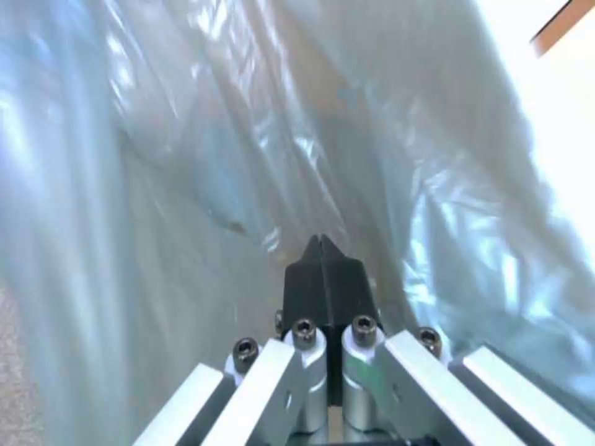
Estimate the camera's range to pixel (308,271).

0.116 m.

